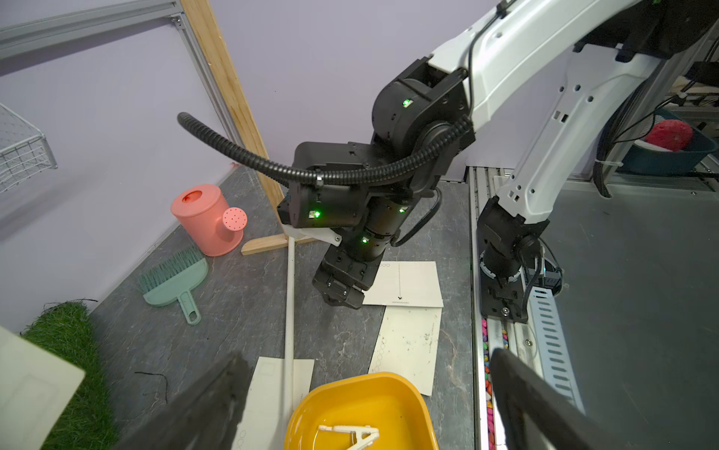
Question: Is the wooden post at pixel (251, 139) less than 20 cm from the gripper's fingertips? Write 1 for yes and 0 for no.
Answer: 0

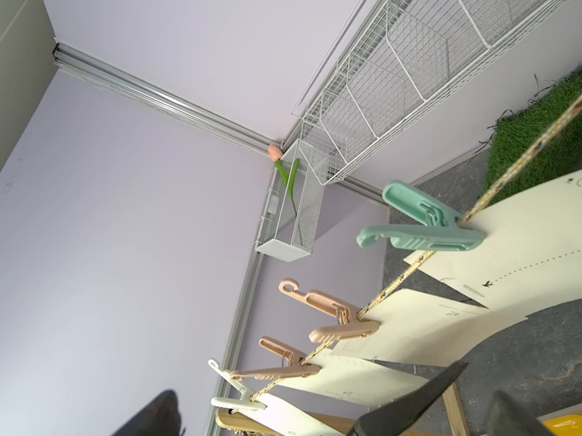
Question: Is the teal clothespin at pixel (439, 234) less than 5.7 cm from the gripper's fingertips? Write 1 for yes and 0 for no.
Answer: 0

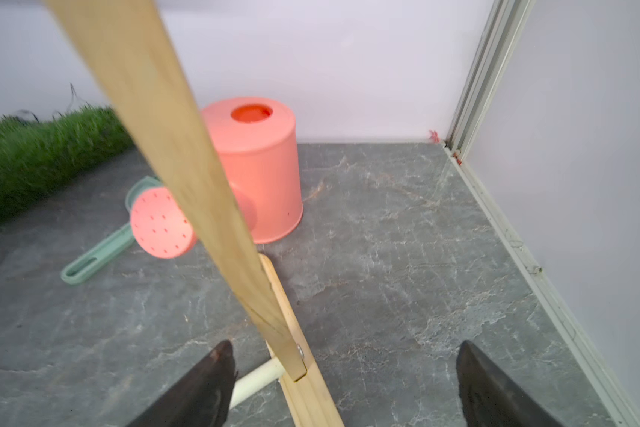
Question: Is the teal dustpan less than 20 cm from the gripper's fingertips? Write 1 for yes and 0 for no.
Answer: 0

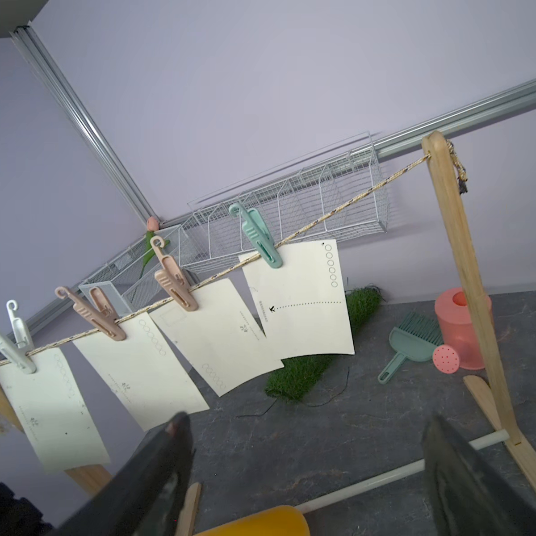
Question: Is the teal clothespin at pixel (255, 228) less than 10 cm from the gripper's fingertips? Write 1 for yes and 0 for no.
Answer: 0

